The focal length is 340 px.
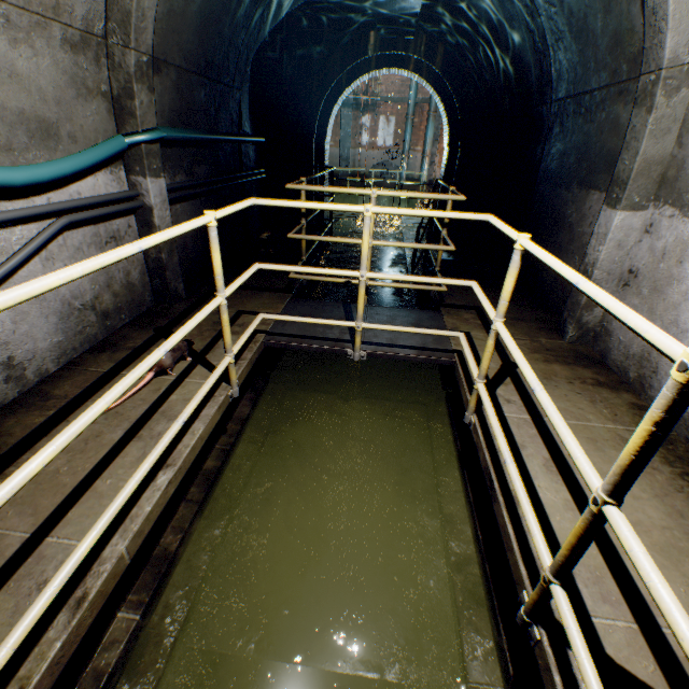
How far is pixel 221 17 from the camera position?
12.8ft

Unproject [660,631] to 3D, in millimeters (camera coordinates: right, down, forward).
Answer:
(1273, 1156, 1388)

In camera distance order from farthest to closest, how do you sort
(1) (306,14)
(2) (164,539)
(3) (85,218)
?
(1) (306,14) → (3) (85,218) → (2) (164,539)

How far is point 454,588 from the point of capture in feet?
7.48

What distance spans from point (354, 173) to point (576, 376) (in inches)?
897

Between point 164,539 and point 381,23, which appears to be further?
point 381,23

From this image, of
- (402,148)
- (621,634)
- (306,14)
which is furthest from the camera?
(402,148)

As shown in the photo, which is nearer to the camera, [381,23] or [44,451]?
[44,451]

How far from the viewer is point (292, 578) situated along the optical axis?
239 cm

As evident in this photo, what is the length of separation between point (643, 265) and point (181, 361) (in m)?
3.91

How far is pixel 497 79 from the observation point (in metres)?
6.26

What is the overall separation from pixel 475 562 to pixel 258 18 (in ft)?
21.6

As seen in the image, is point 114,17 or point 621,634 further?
point 114,17

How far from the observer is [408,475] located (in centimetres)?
320

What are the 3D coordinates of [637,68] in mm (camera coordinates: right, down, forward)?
(2501, -2355, 2938)

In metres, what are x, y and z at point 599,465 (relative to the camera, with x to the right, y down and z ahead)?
(1.57, 0.75, 2.12)

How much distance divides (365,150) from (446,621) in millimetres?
24375

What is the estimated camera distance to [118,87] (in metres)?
2.83

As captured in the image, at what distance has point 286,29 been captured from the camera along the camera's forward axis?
6.95 meters

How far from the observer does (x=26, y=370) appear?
96.6 inches

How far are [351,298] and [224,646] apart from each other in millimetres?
5503

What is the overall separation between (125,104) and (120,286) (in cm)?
154

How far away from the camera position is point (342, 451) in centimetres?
340
